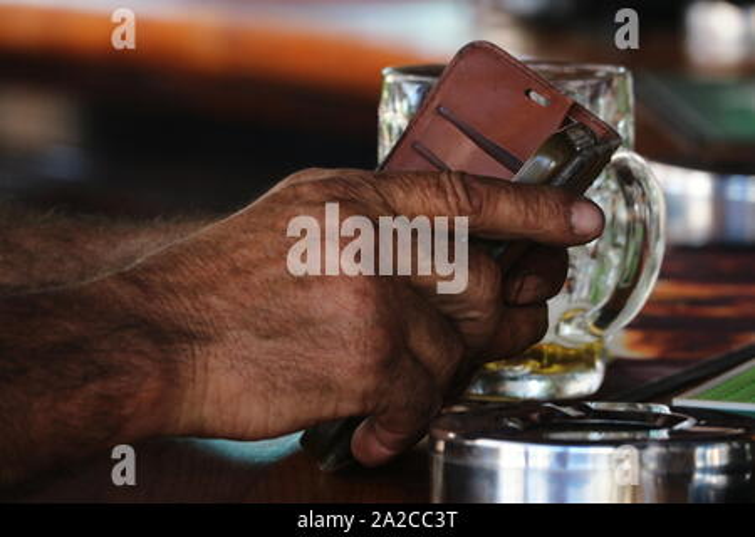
1. Please determine how far apart the glass beer mug seen at (593, 264) and the beer mug handle seen at (619, 250) are. Measure in mm. A rough figure will do. Tell me briefly.
About 14 mm.
2. Find the depth of the spot at pixel (641, 428). Measure in mm. A rough figure will do. Tell me briefly.
Looks like 886 mm.
3. Estimate the distance from the camera to the glass beer mug. Measure in mm. A rough figure will do. Tell me briefly.
Approximately 1101 mm.
4. which one closer to camera, the beer mug handle or the spot at pixel (356, 363)? Tell me briefly.
Looks like the spot at pixel (356, 363).
5. Say whether the spot at pixel (665, 294) is located less than 600 mm from the camera that shot this. (Y/N)
N
6. Compute the depth of the smartphone in camera coordinates. Measure in mm. A rough figure will do. Tell me briefly.
Around 985 mm.
7. Depth estimate for the spot at pixel (245, 408), please. Measure in mm. A rough figure will do. Tell me briefly.
Looks like 943 mm.
